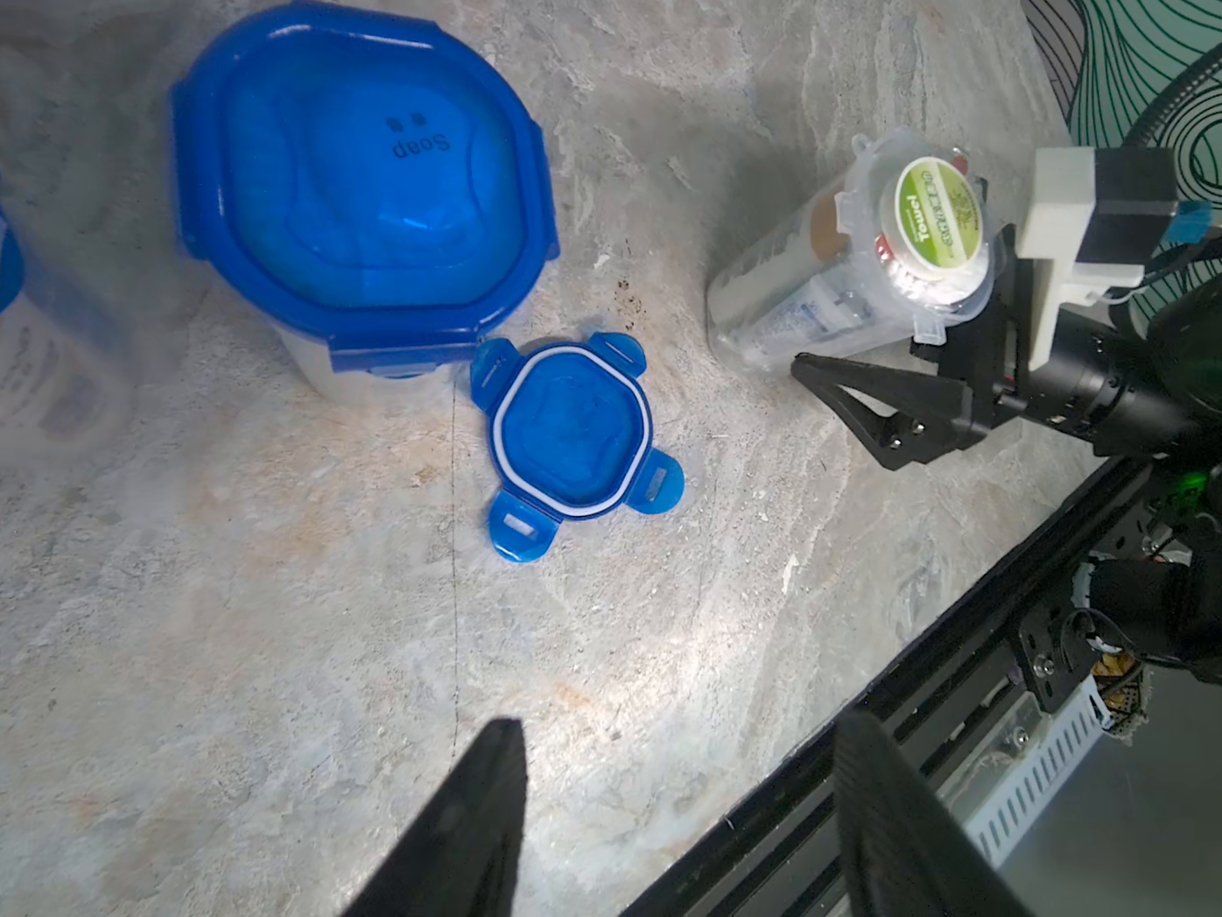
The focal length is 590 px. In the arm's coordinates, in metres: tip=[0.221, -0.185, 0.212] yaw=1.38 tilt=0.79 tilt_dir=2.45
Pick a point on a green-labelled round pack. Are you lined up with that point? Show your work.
Green-labelled round pack: pixel (937, 215)
Where the gripper would land, going straight down: (483, 605)
Error right in the image ~ 0.143 m
Error up in the image ~ 0.147 m
Image right, in the arm's axes = (cos(yaw), sin(yaw)) = (cos(1.38), sin(1.38)) = (0.190, 0.982)
Image up, in the arm's axes = (-sin(yaw), cos(yaw)) = (-0.982, 0.190)
Move = error right * image right + error up * image up = 0.143 * (0.190, 0.982) + 0.147 * (-0.982, 0.190) = (-0.117, 0.168) m
New position = tip + move = (0.221, -0.185) + (-0.117, 0.168) = (0.104, -0.017) m
Length of the move = sqrt((-0.117)**2 + 0.168**2) = 0.205 m
Lined up (within 0.02 m)? 0.205 >= 0.02, so no
